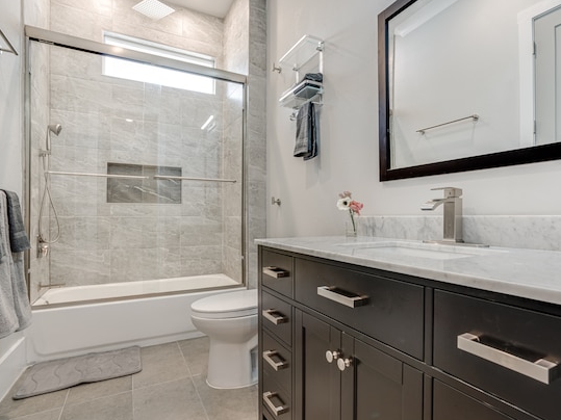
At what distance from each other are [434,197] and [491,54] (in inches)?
21.4

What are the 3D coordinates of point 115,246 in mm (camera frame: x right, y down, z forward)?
(-1534, 347, 3016)

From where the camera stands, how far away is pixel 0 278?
4.79 ft

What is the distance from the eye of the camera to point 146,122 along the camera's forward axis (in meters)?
3.11

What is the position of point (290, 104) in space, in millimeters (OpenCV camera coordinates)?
(79, -745, 2204)

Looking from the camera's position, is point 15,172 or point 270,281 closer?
point 270,281

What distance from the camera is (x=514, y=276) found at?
0.51m

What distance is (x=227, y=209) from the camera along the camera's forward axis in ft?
10.5

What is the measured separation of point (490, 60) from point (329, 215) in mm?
1116

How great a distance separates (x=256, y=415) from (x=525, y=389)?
1414 millimetres

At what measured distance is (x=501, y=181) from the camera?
1.01 metres

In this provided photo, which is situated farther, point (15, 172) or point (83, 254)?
point (83, 254)

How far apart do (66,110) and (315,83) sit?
7.53 ft

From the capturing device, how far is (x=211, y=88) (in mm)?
3143

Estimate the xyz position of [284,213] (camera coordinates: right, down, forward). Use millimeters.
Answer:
(40, 30, 2489)

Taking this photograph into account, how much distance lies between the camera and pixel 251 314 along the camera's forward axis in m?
1.77

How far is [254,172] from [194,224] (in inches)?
37.1

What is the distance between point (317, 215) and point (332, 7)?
127cm

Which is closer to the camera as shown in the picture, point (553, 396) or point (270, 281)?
point (553, 396)

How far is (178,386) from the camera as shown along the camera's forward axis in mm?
1825

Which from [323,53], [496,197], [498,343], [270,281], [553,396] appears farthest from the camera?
[323,53]

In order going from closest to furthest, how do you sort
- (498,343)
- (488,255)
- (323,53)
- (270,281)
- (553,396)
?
(553,396)
(498,343)
(488,255)
(270,281)
(323,53)

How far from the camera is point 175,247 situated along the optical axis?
3.19 metres
